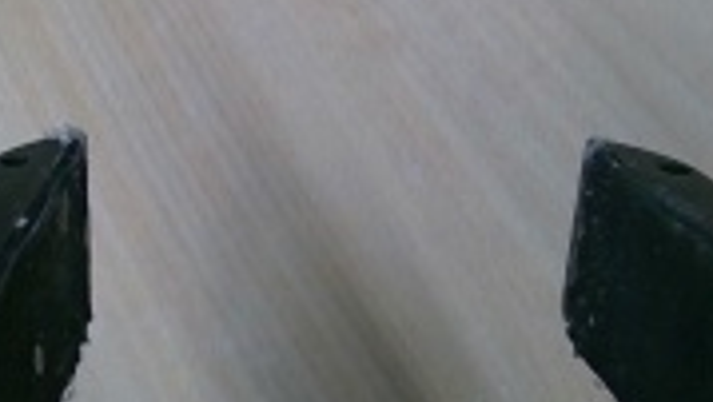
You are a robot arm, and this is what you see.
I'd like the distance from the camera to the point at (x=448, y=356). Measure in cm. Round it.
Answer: Roughly 15 centimetres from the viewpoint.
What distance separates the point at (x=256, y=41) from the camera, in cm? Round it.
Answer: The depth is 16 centimetres.
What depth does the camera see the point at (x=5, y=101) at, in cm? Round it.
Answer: 15 centimetres or so.
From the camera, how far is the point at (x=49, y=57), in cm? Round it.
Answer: Around 16 centimetres.
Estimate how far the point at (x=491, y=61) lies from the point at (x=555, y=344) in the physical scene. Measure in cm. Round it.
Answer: Best guess: 5 centimetres.
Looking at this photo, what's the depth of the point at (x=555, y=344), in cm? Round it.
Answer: 15 centimetres.
